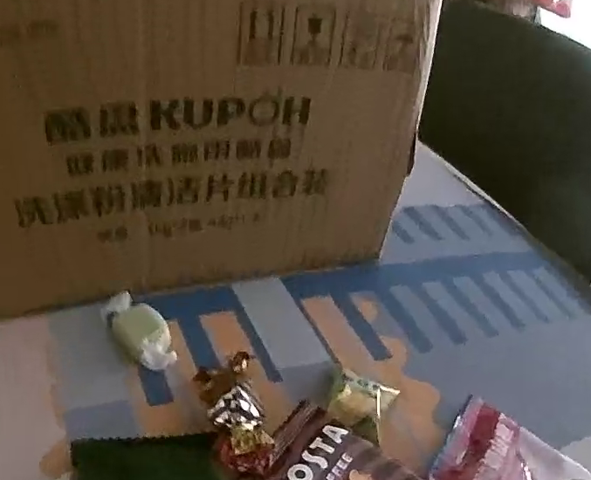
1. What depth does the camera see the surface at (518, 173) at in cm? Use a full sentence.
Seen from the camera, the surface at (518, 173) lies at a depth of 70.6 cm.
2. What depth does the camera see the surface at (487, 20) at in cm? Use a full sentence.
Seen from the camera, the surface at (487, 20) lies at a depth of 75.0 cm.
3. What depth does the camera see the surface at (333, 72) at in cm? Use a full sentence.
Seen from the camera, the surface at (333, 72) lies at a depth of 21.3 cm.
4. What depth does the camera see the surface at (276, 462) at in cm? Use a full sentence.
Seen from the camera, the surface at (276, 462) lies at a depth of 16.0 cm.
